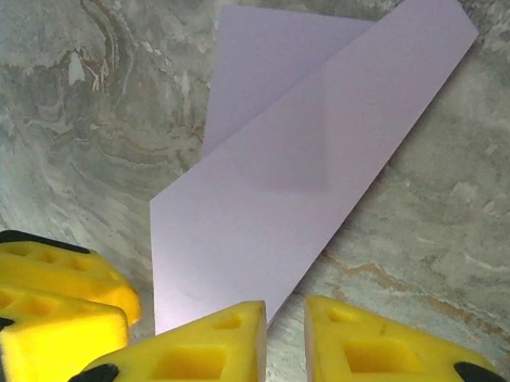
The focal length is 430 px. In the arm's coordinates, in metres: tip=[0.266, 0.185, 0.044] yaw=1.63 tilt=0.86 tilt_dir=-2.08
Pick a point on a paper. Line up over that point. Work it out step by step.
Paper: pixel (271, 223)
Where the gripper would land: (361, 286)
Error right in the picture ≈ -0.027 m
Error up in the picture ≈ 0.016 m
Picture right, in the arm's axes = (cos(yaw), sin(yaw)) = (cos(1.63), sin(1.63)) = (-0.059, 0.998)
Picture up, in the arm's axes = (-sin(yaw), cos(yaw)) = (-0.998, -0.059)
Move = error right × picture right + error up × picture up = -0.027 × (-0.059, 0.998) + 0.016 × (-0.998, -0.059) = (-0.014, -0.028) m
Target = tip + move = (0.266, 0.185) + (-0.014, -0.028) = (0.252, 0.157) m
Length of the move = √((-0.014)² + (-0.028)²) = 0.031 m
Lined up to begin with (within 0.02 m)? 0.031 ≥ 0.02, so no
